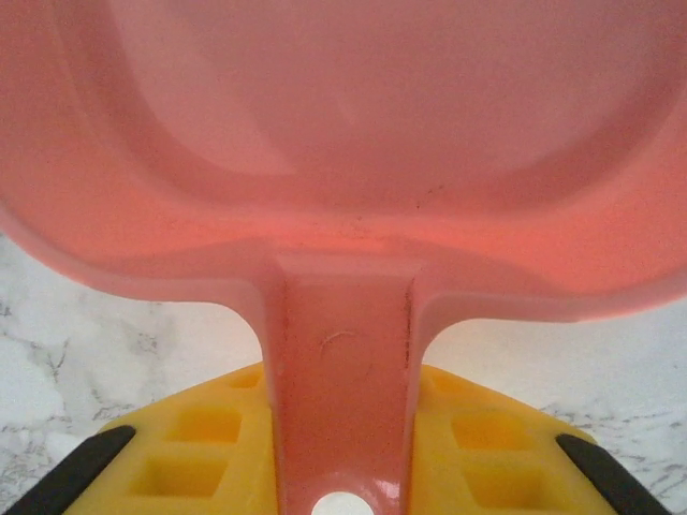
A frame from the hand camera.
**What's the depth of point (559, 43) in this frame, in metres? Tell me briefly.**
0.08 m, roughly.

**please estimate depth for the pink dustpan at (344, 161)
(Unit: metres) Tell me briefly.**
Roughly 0.09 m from the viewpoint.

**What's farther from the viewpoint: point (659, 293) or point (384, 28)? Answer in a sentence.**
Point (384, 28) is the farther one.

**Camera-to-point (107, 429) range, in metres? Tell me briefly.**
Roughly 0.06 m.

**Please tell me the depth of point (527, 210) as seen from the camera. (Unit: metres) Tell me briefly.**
Close to 0.09 m.

